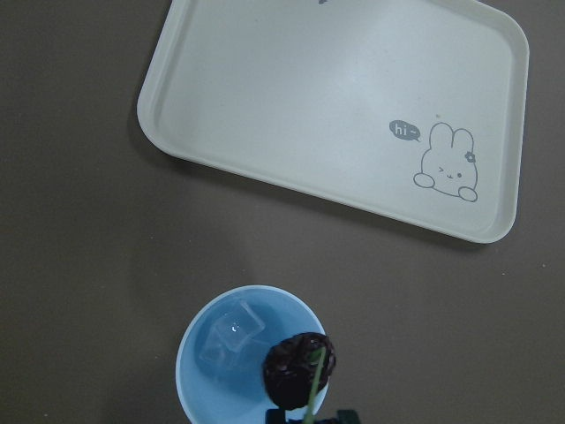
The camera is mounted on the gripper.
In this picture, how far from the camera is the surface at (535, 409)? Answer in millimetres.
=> ~320mm
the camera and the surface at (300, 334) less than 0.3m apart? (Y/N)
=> Y
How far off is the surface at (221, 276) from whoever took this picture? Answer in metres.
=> ~0.283m
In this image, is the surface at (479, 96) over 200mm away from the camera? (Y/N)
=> Y
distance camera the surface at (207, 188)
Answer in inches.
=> ~11.5in
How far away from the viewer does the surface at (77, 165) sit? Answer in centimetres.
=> ~27.4cm
